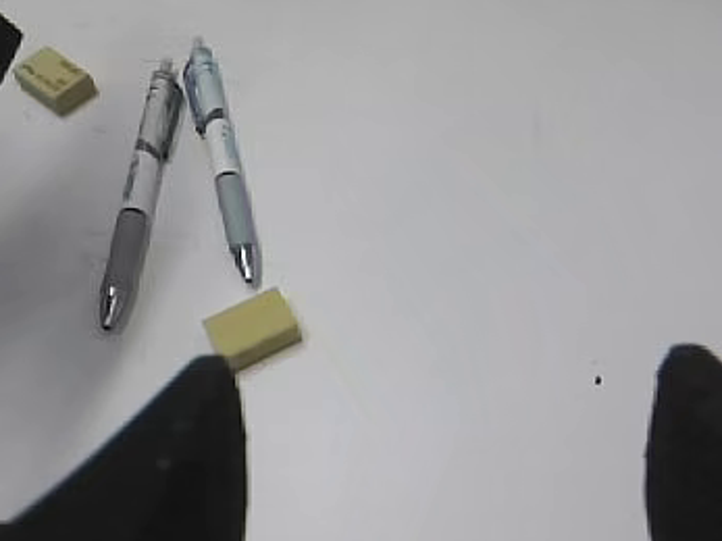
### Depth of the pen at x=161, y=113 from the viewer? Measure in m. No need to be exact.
0.44m.

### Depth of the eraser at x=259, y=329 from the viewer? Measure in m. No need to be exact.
0.36m.

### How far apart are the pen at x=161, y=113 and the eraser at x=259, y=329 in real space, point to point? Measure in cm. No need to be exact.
~13cm

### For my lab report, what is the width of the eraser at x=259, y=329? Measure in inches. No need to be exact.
Something like 1in.

